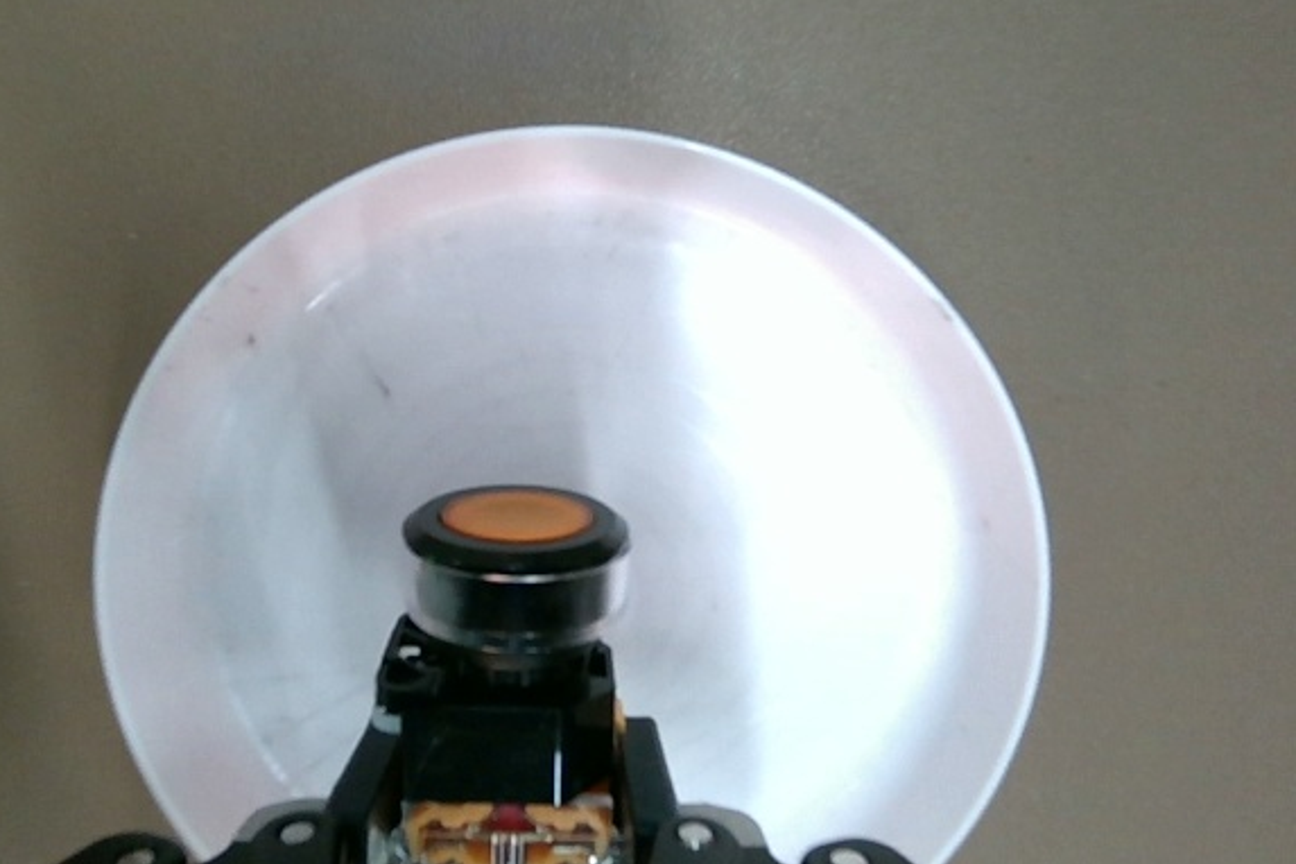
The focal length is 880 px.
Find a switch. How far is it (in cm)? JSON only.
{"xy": [514, 584], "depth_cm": 13.0}
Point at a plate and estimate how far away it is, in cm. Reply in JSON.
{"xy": [797, 426], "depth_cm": 17.3}
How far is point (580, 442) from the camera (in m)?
0.173
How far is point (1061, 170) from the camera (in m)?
0.169
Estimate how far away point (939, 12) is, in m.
0.163
